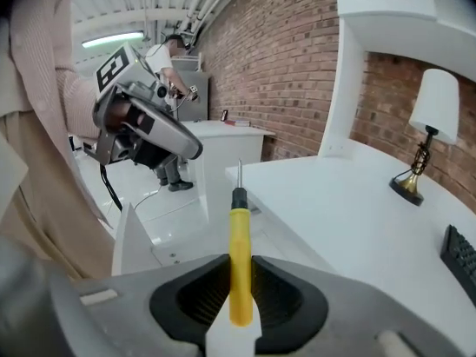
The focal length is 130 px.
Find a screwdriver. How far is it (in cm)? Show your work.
Position in the image: (239, 243)
Opposite edges: (229, 243), (250, 243)
Size in pixels = 250 − 229 = 21 px
Actual size ≈ 1.8 cm
Distance = focal length × actual size ÷ size in pixels = 130 × 1.8 ÷ 21 = 11.1 cm
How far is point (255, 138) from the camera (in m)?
0.896
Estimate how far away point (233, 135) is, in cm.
79.7
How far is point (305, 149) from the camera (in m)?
0.788
